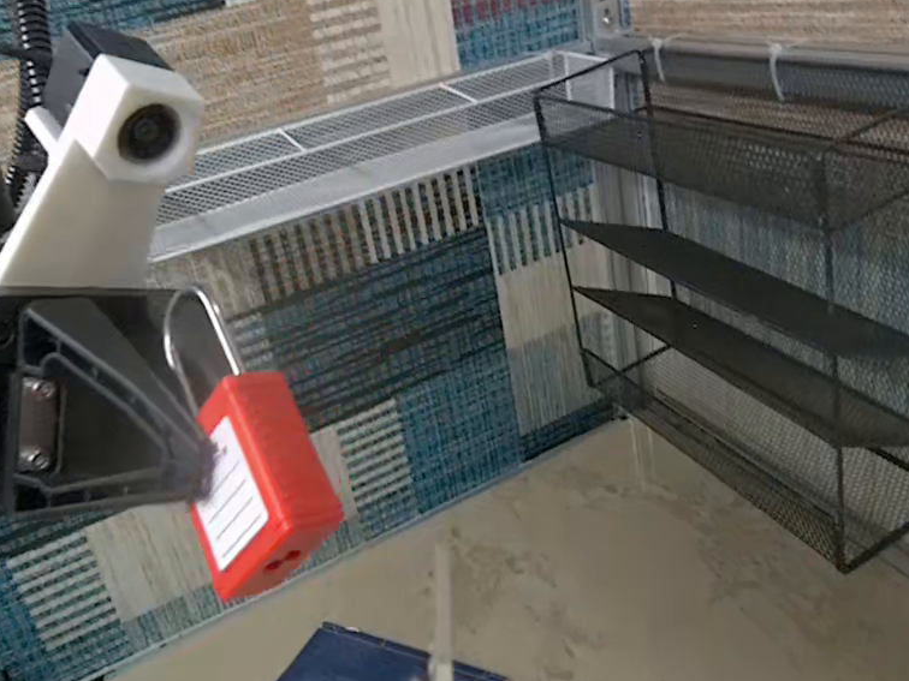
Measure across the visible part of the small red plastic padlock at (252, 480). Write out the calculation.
True span ~ 3.7 cm
Opposite edges: (197, 499), (319, 459)
Span in pixels = sqrt((319 - 197)**2 + (499 - 459)**2) = 128 px
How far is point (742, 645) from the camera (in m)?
0.64
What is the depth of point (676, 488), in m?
0.81
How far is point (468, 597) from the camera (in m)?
0.74
